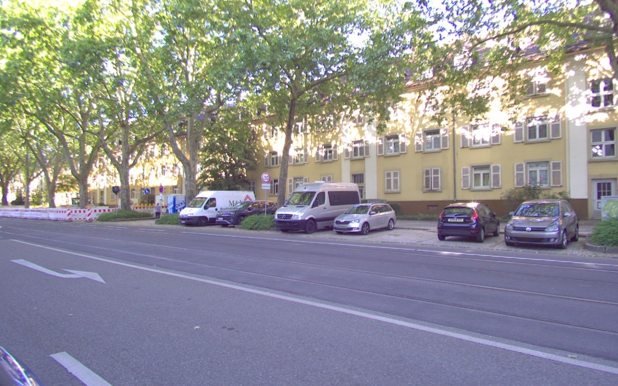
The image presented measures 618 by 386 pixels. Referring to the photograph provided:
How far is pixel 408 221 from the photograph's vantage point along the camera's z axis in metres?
24.8

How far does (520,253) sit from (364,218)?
24.8 ft

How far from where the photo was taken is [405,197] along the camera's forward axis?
2918 centimetres

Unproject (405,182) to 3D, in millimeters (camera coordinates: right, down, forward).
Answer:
(7722, -873, 29190)

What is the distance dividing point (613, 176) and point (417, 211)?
12.0 metres

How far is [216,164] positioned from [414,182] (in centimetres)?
2004

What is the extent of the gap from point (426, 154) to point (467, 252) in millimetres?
18822

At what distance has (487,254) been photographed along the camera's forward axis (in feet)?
32.5

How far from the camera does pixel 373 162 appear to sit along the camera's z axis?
30.9m

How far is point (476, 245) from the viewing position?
42.5 feet

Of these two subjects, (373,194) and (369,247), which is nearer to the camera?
(369,247)

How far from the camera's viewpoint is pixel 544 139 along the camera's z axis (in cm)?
2324

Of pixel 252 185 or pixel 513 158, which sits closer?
pixel 513 158

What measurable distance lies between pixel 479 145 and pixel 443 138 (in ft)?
8.49

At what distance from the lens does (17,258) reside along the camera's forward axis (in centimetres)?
1027

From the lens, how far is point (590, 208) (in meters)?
21.5

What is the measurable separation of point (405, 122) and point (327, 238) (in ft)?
52.8

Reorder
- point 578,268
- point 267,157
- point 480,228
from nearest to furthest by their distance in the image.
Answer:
point 578,268 < point 480,228 < point 267,157

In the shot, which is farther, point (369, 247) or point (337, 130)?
point (337, 130)

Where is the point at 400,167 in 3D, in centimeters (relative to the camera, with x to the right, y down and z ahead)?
(741, -198, 2950)

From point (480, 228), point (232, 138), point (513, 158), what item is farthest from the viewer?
point (232, 138)

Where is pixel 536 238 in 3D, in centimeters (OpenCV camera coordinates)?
(723, 140, 1156)

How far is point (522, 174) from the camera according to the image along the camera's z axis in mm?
23874
